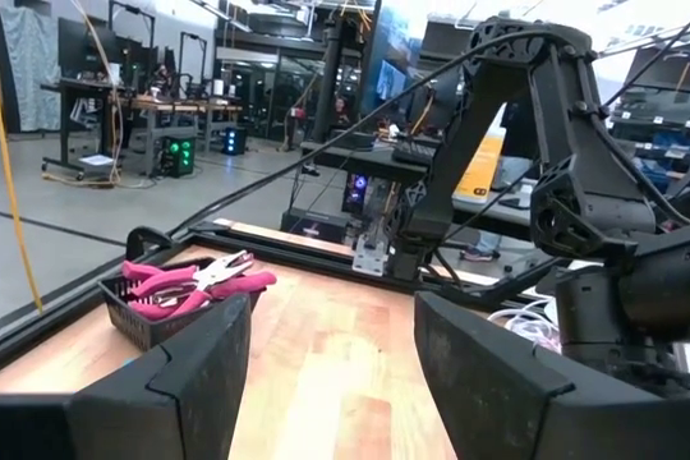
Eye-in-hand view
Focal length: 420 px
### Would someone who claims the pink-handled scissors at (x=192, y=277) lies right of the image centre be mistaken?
yes

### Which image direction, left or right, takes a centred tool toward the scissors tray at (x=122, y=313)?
left

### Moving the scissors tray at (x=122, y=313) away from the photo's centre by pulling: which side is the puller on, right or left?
left

